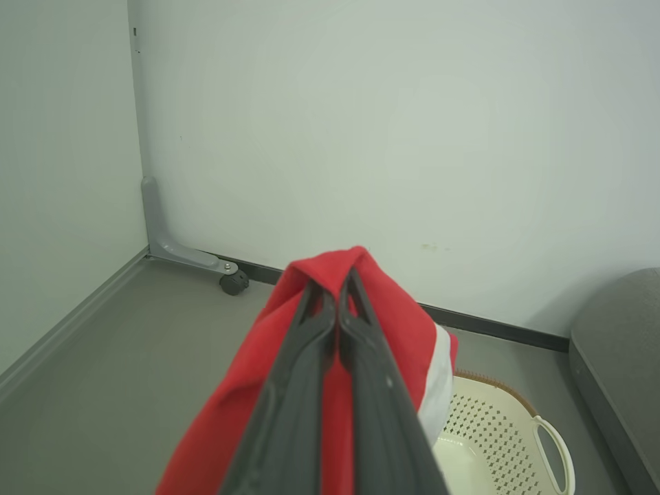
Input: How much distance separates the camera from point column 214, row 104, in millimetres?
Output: 650 mm
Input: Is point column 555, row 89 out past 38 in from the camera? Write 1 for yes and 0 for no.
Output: 0
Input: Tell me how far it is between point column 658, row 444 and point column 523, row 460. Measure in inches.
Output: 8.7 in
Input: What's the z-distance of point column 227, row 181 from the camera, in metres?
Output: 0.727 m
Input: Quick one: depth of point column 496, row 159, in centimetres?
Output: 62.7 cm
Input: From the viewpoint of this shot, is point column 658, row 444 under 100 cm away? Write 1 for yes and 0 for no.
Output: 1
